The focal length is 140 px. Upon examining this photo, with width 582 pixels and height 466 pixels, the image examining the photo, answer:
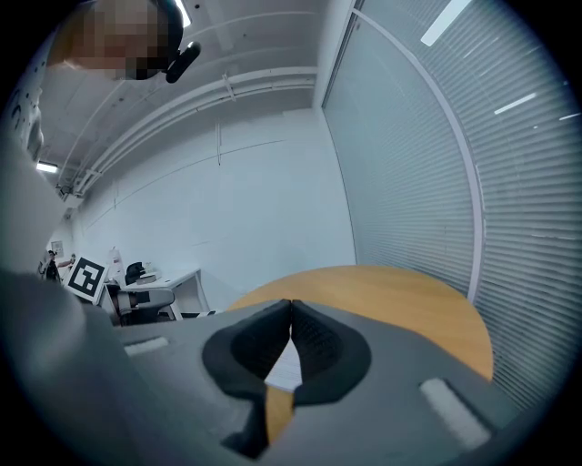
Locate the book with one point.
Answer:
(285, 368)

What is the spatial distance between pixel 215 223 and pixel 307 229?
1141 millimetres

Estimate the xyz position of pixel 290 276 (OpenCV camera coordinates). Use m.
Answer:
(-0.008, 0.290, 0.907)

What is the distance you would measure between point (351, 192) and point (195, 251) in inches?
77.51

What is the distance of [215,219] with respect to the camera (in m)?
1.584

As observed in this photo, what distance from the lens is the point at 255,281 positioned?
5.358 feet

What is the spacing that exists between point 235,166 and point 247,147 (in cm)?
29.0

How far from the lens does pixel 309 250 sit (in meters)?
1.591

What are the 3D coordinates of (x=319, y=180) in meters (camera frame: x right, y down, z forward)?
(0.330, -0.623, 1.563)

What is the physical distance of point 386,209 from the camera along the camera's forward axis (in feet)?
2.569

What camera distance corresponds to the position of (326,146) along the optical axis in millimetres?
1390

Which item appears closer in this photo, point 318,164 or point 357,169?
point 357,169

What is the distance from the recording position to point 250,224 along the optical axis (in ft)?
5.219

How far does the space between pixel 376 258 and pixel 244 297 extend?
3.183 feet

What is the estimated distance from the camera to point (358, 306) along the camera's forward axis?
0.450 m

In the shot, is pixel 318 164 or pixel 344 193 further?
pixel 318 164

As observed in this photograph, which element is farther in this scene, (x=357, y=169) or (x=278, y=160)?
(x=278, y=160)

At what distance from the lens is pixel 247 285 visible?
1.637 m
